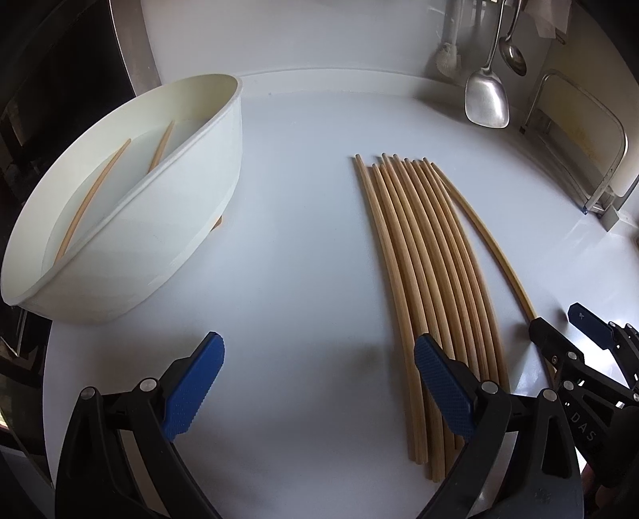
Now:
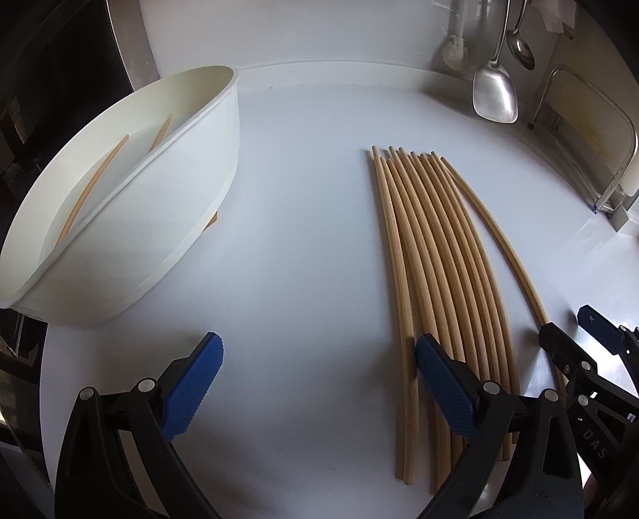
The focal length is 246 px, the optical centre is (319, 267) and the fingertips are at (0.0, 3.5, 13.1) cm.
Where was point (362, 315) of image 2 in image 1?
[360, 315]
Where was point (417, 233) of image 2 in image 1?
[408, 237]
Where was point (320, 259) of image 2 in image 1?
[318, 262]
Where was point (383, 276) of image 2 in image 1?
[379, 278]
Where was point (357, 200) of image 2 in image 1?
[352, 205]
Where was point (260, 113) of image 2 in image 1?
[260, 120]
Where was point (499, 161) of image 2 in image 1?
[490, 166]
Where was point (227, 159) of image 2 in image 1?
[232, 166]
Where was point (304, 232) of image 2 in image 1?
[303, 236]
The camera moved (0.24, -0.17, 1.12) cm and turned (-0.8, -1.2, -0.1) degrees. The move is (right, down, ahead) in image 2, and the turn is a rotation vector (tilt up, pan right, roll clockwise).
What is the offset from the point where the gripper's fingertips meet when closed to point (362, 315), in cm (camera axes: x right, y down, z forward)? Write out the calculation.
In image 1: (360, 315)
Lens distortion: small
Corrected for the turn = (360, 315) rotated by (0.8, 1.2, 0.1) degrees = (365, 312)
Disparity in x = 365 - 362 = 3 px, too small to triangulate
Estimated depth ~ 12.6 cm
Right of the camera = (x - centre x) * depth / focal length = (362 - 319) * 12.6 / 246 = 2.2 cm
Down from the camera = (y - centre y) * depth / focal length = (315 - 267) * 12.6 / 246 = 2.5 cm
Offset = (right, down, depth) - fingertips = (2.2, 2.5, 12.6) - (0.0, 3.5, 13.1) = (2.2, -1.0, -0.5) cm
Is that point where the fingertips would close? maybe
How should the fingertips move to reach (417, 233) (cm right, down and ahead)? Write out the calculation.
In image 1: (408, 237)
Lens distortion: small
Corrected for the turn = (408, 237) rotated by (0.8, 1.2, 0.1) degrees = (414, 233)
Disparity in x = 414 - 417 = -3 px, too small to triangulate
Estimated depth ~ 14.9 cm
Right of the camera ~ 6.3 cm
Down from the camera ~ -2.2 cm
Offset = (right, down, depth) - fingertips = (6.3, -2.2, 14.9) - (0.0, 3.5, 13.1) = (6.3, -5.7, 1.8) cm
Is that point where the fingertips would close? no
